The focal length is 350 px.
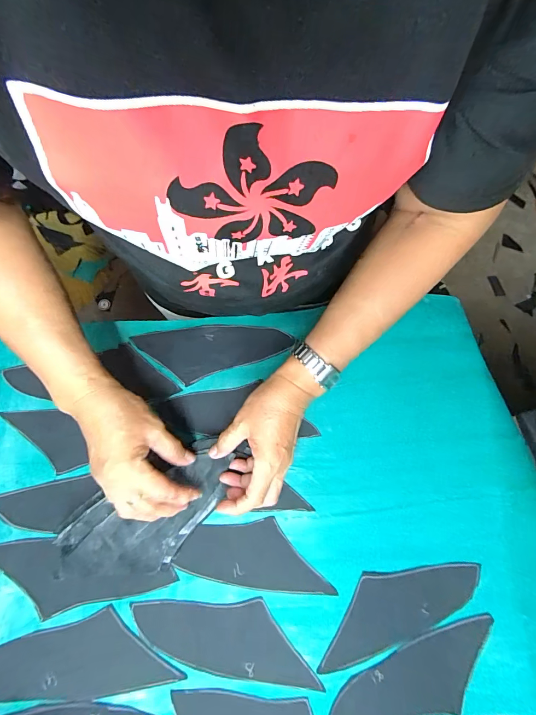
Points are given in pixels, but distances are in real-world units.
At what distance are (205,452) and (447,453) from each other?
0.952ft

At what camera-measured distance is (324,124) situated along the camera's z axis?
0.556ft

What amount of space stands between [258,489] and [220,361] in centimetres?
17.6

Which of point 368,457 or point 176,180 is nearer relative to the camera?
point 176,180

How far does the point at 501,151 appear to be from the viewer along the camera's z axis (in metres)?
0.211

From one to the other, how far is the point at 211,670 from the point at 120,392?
0.987 ft

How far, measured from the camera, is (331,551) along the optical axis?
39.1cm

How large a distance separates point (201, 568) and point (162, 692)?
0.114 meters

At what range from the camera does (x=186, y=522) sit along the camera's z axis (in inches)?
14.49

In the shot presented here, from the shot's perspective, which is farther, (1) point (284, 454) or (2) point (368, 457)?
(2) point (368, 457)

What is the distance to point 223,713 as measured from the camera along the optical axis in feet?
1.138

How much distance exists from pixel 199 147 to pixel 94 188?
61 mm

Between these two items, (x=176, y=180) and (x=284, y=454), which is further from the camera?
(x=284, y=454)

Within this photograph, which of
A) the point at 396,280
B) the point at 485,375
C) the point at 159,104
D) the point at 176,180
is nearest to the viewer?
the point at 159,104

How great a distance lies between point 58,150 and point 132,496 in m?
0.271

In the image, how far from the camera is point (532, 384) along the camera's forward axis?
3.879 feet

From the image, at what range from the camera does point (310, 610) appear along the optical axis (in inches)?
14.67

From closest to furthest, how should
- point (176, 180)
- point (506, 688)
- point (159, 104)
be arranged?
point (159, 104)
point (176, 180)
point (506, 688)

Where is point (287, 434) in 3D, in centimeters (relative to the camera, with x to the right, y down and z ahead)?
(1.9, 7.4, 33.8)

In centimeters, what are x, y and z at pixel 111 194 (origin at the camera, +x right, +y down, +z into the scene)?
(-8.4, -8.7, 18.8)

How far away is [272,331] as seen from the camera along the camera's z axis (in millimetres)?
457

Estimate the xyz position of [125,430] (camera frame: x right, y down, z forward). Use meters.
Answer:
(-0.126, 0.065, 0.311)

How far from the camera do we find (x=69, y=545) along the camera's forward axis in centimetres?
35.5
